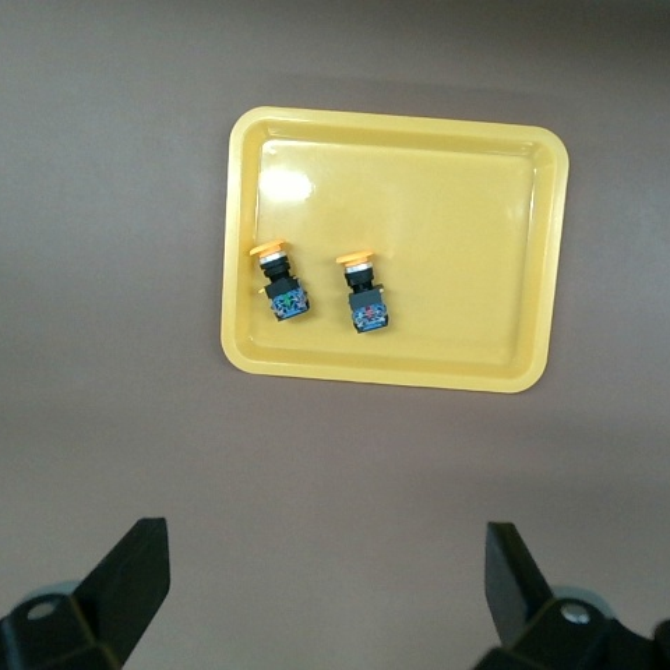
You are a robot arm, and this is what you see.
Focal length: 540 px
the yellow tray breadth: 0.333 meters
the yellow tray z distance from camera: 0.560 meters
